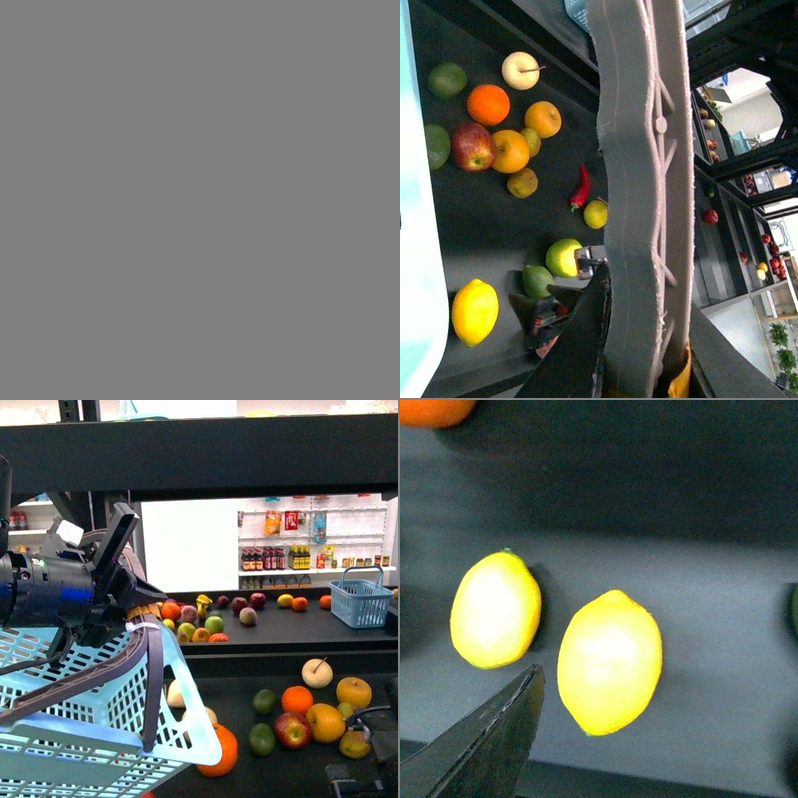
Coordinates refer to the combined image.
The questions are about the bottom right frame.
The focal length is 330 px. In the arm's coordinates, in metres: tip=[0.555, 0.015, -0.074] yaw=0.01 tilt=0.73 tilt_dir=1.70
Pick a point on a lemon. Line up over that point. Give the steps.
Lemon: at (609, 661)
Where the gripper would land: (678, 673)
Gap right in the image ≈ -0.040 m
Gap up in the image ≈ 0.006 m
Image right, in the arm's axes = (cos(yaw), sin(yaw)) = (cos(0.01), sin(0.01)) = (1.000, 0.010)
Image up, in the arm's axes = (-sin(yaw), cos(yaw)) = (-0.010, 1.000)
Move = gap right · image right + gap up · image up = -0.040 · (1.000, 0.010) + 0.006 · (-0.010, 1.000) = (-0.040, 0.006) m
Goal = tip + move = (0.555, 0.015) + (-0.040, 0.006) = (0.515, 0.021) m
Distance to move = √((-0.040)² + 0.006²) = 0.040 m
Lined up to begin with (within 0.02 m)? 0.040 ≥ 0.02, so no
